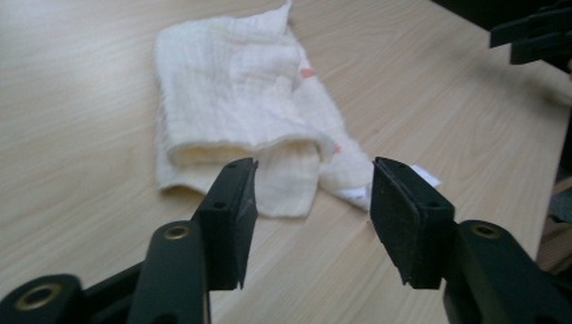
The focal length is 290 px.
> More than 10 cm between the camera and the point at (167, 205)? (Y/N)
Y
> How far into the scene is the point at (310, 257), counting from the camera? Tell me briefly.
Approximately 17.9 cm.
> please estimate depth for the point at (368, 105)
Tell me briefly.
Somewhere near 28.5 cm.
